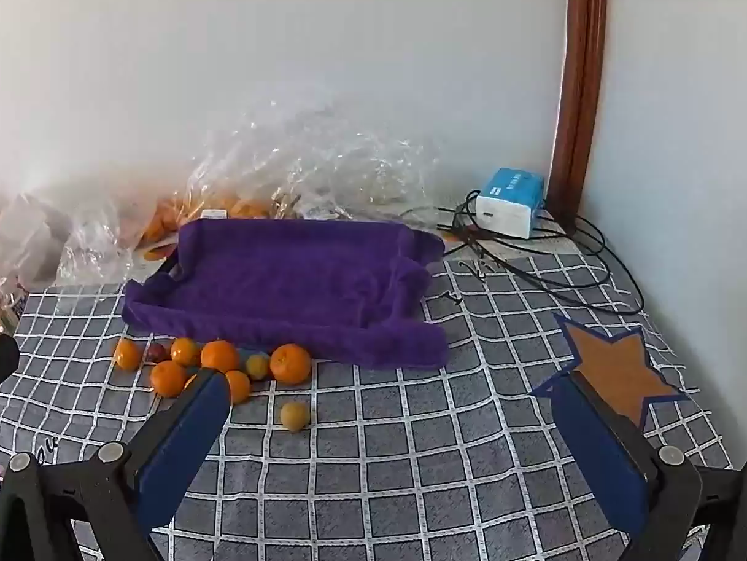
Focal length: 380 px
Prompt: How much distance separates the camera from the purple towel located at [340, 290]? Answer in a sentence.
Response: The purple towel located at [340, 290] sits 46 centimetres from the camera.

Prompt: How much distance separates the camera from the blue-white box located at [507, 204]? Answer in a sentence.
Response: The z-distance from the camera to the blue-white box located at [507, 204] is 54 centimetres.

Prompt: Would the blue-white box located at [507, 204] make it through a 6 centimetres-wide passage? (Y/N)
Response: N.

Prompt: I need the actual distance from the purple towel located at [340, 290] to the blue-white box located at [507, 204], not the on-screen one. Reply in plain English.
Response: Straight-line distance, the purple towel located at [340, 290] to the blue-white box located at [507, 204]: 28 centimetres.

